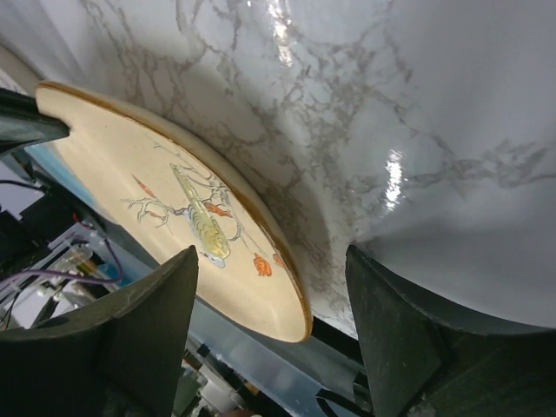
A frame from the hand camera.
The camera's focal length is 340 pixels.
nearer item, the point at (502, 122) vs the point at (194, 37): The point at (502, 122).
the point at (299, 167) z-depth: 13.1cm.
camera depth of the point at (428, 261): 12.3cm.
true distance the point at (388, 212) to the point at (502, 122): 4.9cm.
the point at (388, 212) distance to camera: 11.8cm.
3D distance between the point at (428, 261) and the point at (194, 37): 11.5cm.
